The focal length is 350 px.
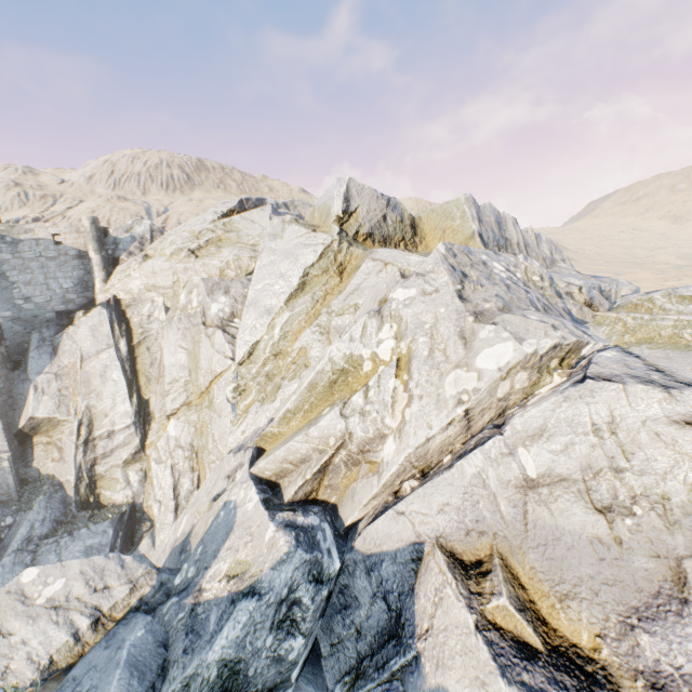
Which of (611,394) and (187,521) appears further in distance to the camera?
(187,521)

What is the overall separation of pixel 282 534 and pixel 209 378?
39.7ft

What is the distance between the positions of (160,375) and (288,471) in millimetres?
15926

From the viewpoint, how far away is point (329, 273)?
16.4 metres

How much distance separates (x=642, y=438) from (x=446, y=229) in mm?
15728

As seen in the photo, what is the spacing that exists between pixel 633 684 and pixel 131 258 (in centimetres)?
3018

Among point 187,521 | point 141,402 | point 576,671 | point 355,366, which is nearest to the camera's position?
point 576,671

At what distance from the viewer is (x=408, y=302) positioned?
8922 mm

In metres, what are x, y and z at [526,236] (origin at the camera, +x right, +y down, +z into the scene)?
(11.67, -7.12, 22.44)

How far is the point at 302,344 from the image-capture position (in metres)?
14.9

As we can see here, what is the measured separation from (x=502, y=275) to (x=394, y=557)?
28.6 feet

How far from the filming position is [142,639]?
6.32m

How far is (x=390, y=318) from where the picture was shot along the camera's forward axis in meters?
9.13

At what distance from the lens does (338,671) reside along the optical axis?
5867 millimetres

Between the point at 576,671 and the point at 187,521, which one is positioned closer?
the point at 576,671

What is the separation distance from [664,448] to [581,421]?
957mm

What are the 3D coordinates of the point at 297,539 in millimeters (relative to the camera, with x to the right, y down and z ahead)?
(-872, 3499, 6273)

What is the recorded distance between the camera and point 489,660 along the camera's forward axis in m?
3.87

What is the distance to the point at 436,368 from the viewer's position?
23.9 ft

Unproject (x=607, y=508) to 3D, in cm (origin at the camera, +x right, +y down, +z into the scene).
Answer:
(346, 216, 459)

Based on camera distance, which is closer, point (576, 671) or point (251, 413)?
point (576, 671)

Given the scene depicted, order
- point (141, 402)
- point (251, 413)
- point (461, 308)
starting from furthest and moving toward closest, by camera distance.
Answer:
1. point (141, 402)
2. point (251, 413)
3. point (461, 308)

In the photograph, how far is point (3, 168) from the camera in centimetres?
7900
